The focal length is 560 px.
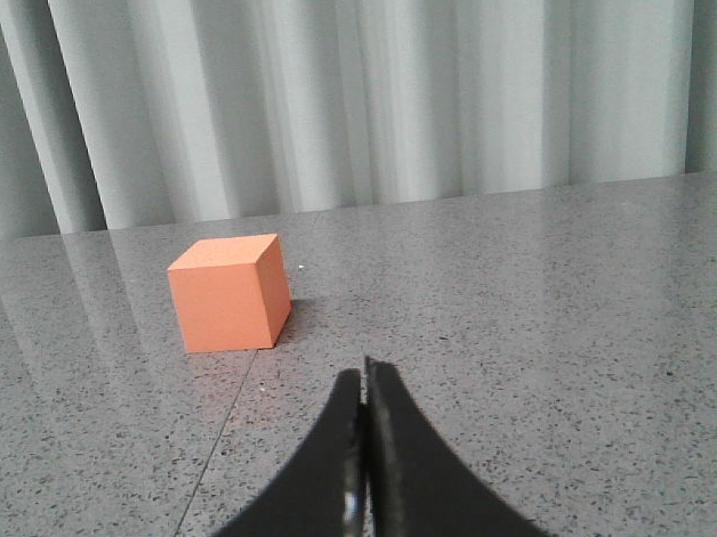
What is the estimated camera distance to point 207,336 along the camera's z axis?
0.38m

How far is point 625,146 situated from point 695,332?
1.327 ft

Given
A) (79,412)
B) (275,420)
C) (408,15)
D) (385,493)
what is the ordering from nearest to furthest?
(385,493) < (275,420) < (79,412) < (408,15)

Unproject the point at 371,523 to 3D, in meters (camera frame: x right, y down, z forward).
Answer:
(0.002, 0.043, 0.097)

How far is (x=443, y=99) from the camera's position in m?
0.67

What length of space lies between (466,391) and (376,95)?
0.46 metres

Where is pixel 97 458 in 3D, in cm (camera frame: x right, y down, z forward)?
(-13.1, 9.6, 28.7)

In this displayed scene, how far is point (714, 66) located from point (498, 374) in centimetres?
54.0

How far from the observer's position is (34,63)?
66.4 cm

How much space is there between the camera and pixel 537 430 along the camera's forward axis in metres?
0.27

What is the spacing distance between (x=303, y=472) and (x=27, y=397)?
341 mm

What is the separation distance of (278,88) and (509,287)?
1.316 feet

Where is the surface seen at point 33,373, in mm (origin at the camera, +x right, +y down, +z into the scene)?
(-216, 70, 379)

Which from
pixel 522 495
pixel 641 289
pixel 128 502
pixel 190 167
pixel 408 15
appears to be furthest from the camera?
pixel 190 167

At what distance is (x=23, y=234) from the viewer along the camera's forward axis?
75.6 cm

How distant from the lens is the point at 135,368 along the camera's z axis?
0.37 metres

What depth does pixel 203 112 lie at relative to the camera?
2.170 ft

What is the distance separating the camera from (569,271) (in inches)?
17.22

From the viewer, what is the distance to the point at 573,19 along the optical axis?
25.14 inches

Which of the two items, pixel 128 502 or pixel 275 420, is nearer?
pixel 128 502

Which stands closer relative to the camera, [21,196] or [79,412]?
[79,412]

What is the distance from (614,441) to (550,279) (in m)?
0.19

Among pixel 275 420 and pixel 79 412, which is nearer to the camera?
pixel 275 420
